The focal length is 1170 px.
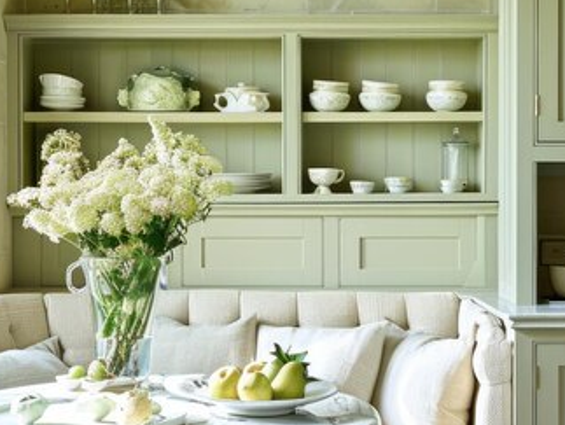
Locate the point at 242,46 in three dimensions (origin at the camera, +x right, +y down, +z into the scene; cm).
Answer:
(-15, -64, 450)

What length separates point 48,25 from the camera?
4305 mm

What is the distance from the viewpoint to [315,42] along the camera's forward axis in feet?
14.7

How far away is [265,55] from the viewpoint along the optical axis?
450 cm

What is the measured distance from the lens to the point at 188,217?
266 cm

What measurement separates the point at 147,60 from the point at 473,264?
4.79 feet

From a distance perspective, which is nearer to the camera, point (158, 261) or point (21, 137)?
point (158, 261)

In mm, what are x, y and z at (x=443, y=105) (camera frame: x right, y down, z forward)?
(592, -392, 4290)

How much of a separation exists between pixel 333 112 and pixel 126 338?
1831 mm

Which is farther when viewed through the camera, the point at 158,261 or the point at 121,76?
the point at 121,76

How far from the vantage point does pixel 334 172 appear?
429 centimetres

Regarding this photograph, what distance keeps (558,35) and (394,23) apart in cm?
67

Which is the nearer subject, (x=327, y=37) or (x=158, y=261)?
(x=158, y=261)

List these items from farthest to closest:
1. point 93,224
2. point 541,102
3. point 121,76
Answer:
point 121,76 → point 541,102 → point 93,224

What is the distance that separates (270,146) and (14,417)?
6.80 ft

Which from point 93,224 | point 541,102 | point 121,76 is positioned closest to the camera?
point 93,224

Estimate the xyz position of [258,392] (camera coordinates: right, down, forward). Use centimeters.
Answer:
(-5, 39, 255)

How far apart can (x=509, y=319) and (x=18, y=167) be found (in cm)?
190

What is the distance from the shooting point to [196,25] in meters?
4.28

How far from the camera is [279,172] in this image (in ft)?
14.7

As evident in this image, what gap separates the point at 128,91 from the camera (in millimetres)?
4374

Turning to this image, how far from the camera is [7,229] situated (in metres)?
4.38

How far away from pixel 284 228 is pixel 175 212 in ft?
5.64
